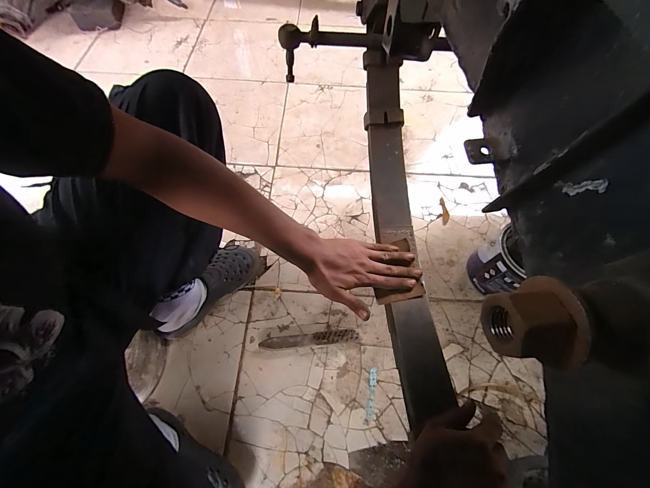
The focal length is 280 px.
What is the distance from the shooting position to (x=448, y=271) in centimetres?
73.2

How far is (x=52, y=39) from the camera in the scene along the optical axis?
0.987 metres

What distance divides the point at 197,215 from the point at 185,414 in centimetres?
43.9

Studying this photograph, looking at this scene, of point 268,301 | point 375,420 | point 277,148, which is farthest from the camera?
point 277,148

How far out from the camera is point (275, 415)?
1.915ft

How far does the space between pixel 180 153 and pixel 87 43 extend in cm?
114.7

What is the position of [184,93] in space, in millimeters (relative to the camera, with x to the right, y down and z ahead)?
(-206, -220, 414)

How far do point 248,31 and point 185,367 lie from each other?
122.9cm

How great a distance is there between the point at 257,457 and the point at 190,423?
0.489ft

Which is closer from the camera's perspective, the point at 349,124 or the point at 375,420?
the point at 375,420

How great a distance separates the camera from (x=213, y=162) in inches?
14.13

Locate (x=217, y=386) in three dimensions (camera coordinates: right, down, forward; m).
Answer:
(-0.227, 0.301, 0.597)

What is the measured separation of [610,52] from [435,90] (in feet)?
3.428

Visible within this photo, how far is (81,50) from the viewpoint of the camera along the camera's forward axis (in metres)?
1.023

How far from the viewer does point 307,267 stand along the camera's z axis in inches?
16.81

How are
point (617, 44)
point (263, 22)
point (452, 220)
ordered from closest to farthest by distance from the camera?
1. point (617, 44)
2. point (452, 220)
3. point (263, 22)

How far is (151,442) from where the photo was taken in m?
0.380

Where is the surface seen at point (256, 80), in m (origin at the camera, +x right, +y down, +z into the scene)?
(-0.245, -0.584, 1.012)

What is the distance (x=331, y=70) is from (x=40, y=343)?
1.143 metres

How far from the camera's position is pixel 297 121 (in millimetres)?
956

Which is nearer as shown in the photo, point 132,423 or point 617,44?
point 617,44

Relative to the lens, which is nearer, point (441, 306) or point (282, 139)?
point (441, 306)

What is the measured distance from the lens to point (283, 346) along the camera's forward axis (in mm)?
624
